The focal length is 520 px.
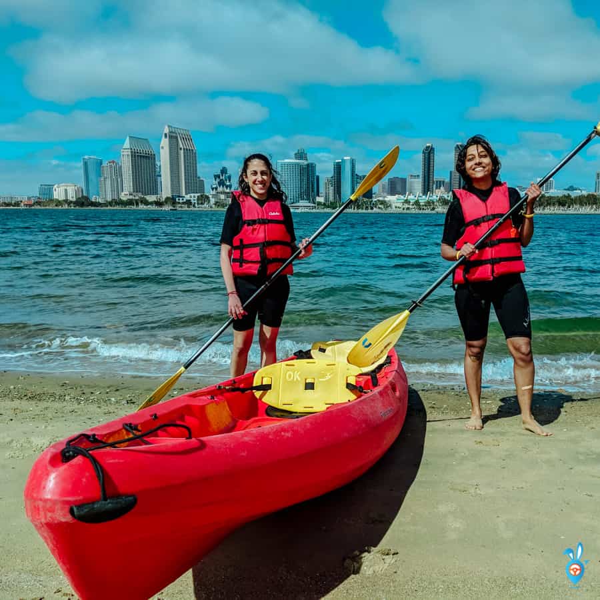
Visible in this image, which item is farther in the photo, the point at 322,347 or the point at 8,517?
the point at 322,347

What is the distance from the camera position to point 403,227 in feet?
149

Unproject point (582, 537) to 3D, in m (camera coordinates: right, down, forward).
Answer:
(1.32, 1.11, 2.43)

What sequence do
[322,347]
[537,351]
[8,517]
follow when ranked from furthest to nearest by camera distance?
[537,351]
[322,347]
[8,517]

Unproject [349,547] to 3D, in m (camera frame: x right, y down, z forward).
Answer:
(0.23, 1.15, 2.41)

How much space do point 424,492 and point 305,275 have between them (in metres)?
10.7

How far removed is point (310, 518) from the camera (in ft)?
8.66

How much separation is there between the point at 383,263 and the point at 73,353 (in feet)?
38.0

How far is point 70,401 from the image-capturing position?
4.55 meters

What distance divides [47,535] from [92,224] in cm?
4439

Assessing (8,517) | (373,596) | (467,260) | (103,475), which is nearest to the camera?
(103,475)

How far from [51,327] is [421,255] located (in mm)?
14090

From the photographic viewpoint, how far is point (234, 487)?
2037 mm

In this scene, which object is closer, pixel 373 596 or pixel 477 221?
pixel 373 596

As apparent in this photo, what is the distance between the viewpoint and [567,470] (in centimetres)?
306

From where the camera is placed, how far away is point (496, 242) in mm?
3396

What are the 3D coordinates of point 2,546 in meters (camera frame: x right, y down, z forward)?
(-1.38, 1.14, 2.41)

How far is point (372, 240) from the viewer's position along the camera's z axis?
27.6 metres

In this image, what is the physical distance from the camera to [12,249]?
1959 cm

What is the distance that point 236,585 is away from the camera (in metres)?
2.19

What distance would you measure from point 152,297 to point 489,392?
284 inches

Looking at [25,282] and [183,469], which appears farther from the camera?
[25,282]

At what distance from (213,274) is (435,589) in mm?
11594
